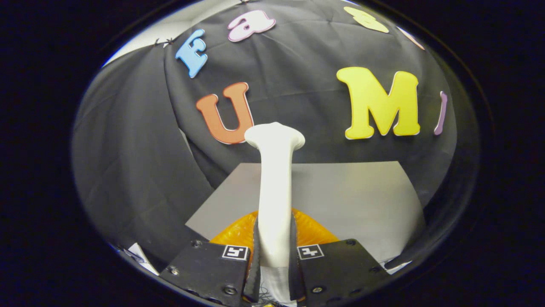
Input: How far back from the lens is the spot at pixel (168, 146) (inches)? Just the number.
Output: 21
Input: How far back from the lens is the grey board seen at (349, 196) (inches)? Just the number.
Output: 9
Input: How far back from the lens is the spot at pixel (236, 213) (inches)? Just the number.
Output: 10
